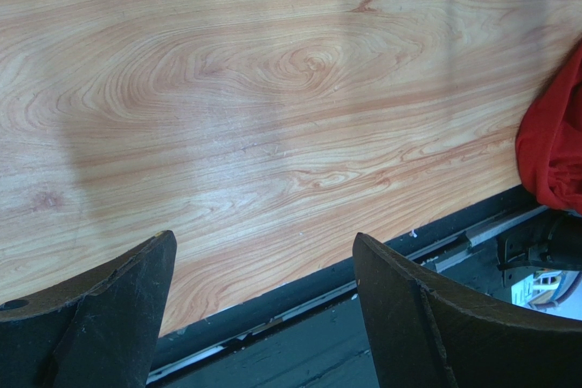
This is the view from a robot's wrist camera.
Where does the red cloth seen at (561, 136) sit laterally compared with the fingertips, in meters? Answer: right: 0.321
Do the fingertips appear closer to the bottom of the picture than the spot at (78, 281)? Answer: no
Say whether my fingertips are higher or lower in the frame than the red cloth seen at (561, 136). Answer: lower
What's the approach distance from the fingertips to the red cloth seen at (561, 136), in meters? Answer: 0.215
